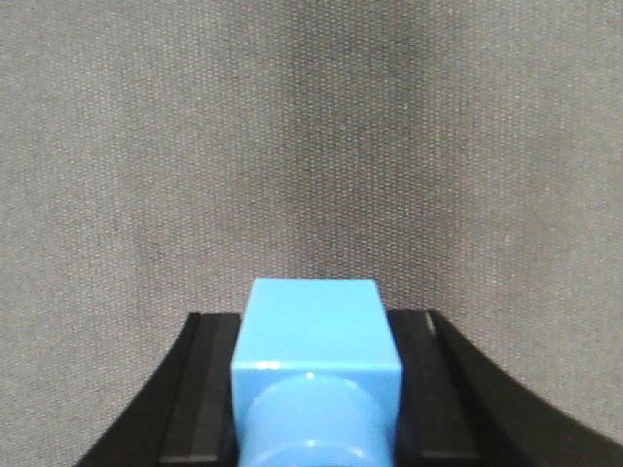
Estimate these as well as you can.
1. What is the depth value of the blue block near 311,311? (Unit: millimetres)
~101 millimetres
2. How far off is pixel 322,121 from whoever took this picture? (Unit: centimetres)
~19.3 centimetres
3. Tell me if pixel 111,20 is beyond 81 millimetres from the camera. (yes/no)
Yes
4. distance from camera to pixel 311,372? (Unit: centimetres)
~8.4 centimetres
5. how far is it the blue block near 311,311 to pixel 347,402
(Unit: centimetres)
~2.4 centimetres
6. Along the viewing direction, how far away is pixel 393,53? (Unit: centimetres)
~18.8 centimetres
